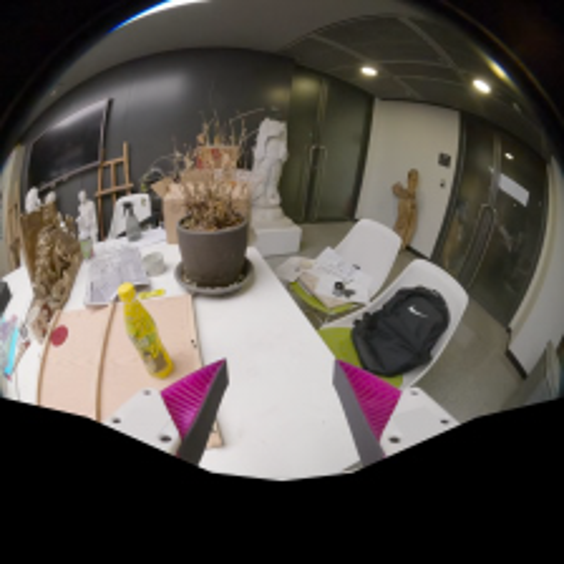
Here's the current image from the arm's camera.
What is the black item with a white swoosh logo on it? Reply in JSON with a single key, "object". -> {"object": "backpack"}
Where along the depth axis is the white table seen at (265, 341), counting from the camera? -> 0.54 metres.
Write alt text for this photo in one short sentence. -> A gripper with pink-lined fingers faces a white table in an art studio with statues, a dried potted plant and two chairs.
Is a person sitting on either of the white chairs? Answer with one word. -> No
